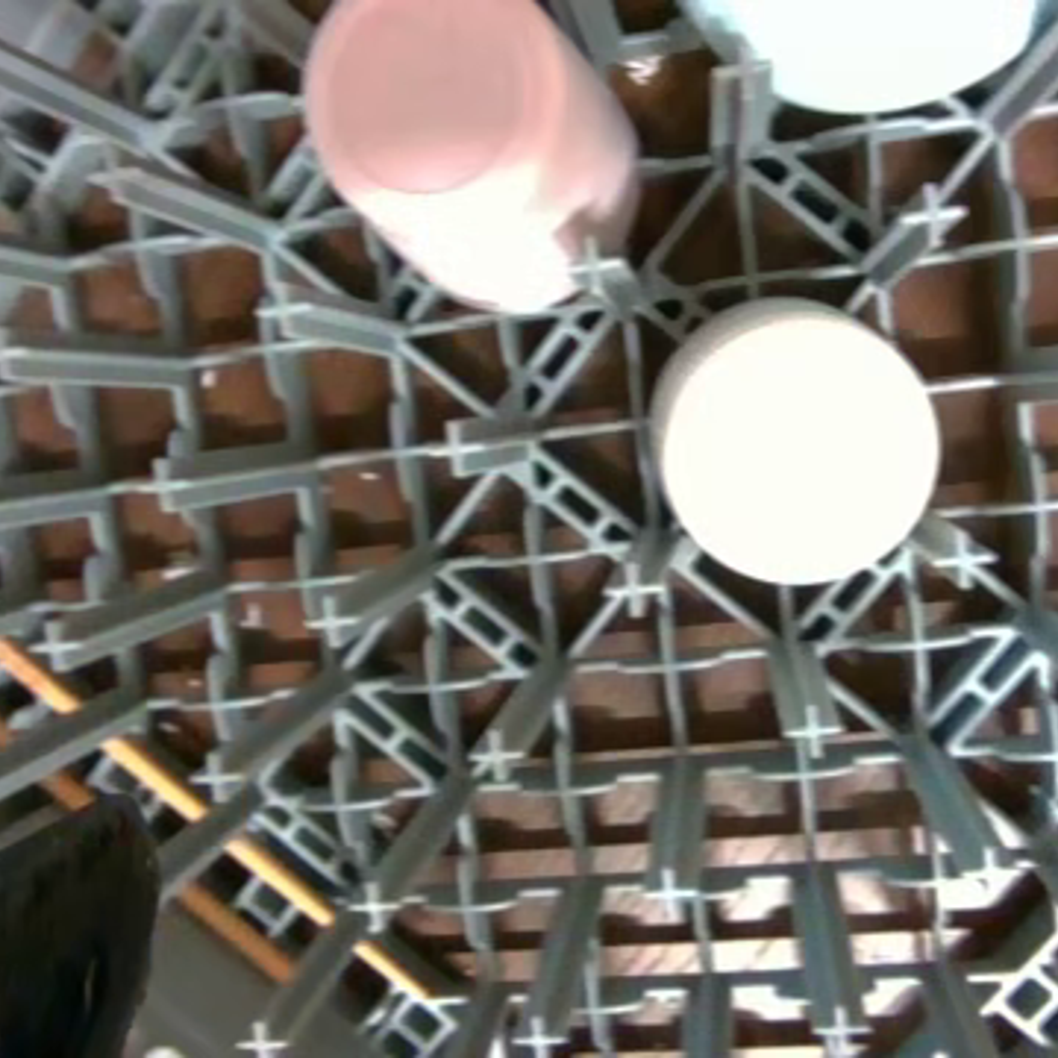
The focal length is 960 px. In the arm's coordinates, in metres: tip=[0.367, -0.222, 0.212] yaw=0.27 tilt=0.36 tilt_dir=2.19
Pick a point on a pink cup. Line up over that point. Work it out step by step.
Pink cup: pixel (462, 116)
Where the gripper would land: (696, 578)
Offset right in the picture ≈ -0.045 m
Offset up in the picture ≈ 0.108 m
Picture right, in the arm's axes = (cos(yaw), sin(yaw)) = (cos(0.27), sin(0.27)) = (0.964, 0.267)
Picture up, in the arm's axes = (-sin(yaw), cos(yaw)) = (-0.267, 0.964)
Move = offset right × picture right + offset up × picture up = -0.045 × (0.964, 0.267) + 0.108 × (-0.267, 0.964) = (-0.072, 0.092) m
Goal = tip + move = (0.367, -0.222) + (-0.072, 0.092) = (0.295, -0.130) m
Length of the move = √((-0.072)² + 0.092²) = 0.117 m
Lined up to begin with (within 0.02 m)? 0.117 ≥ 0.02, so no
